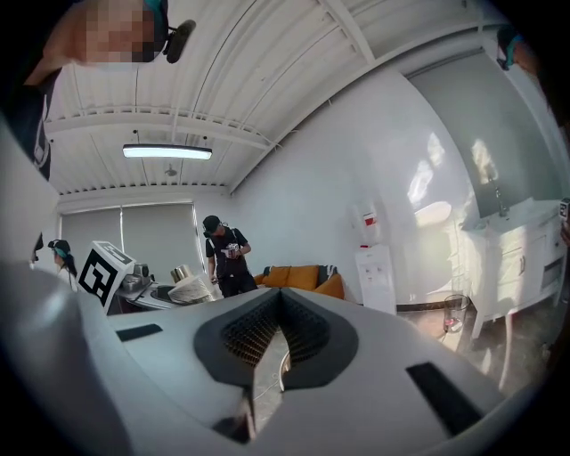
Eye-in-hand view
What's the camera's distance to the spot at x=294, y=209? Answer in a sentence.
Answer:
The range from the camera to the spot at x=294, y=209 is 83.3 in.
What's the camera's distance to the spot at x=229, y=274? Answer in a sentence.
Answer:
The range from the camera to the spot at x=229, y=274 is 57.7 in.
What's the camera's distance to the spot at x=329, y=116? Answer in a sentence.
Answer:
The range from the camera to the spot at x=329, y=116 is 59.1 in.
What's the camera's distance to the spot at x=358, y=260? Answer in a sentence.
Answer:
The range from the camera to the spot at x=358, y=260 is 46.0 in.
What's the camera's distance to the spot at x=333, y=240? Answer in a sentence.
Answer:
The range from the camera to the spot at x=333, y=240 is 66.2 in.
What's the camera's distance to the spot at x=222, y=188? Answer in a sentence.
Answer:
The range from the camera to the spot at x=222, y=188 is 135.3 in.
